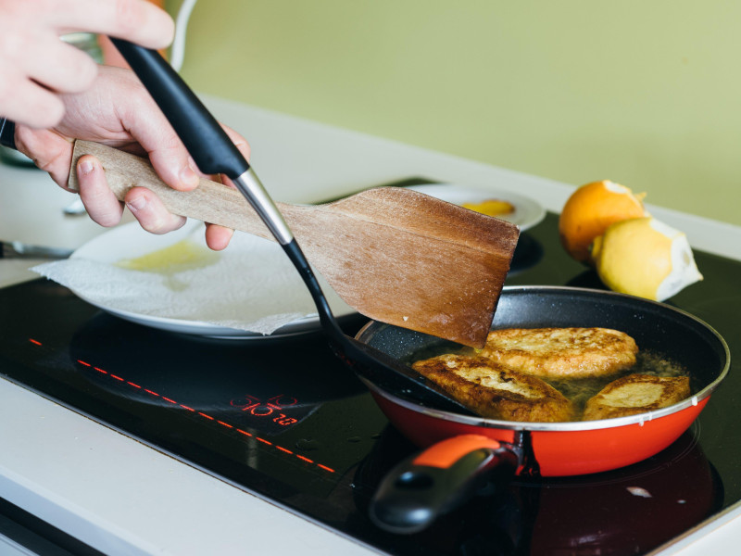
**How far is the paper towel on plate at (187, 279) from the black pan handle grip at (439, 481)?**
44.6 centimetres

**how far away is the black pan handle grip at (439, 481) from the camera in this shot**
64.4 centimetres

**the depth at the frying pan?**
71.2 centimetres

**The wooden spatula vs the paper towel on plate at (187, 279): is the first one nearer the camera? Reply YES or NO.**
YES

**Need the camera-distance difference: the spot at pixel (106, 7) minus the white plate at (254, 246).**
-40.3 centimetres

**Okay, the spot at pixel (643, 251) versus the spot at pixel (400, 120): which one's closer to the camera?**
The spot at pixel (643, 251)

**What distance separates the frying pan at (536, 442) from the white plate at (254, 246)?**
45.2 centimetres

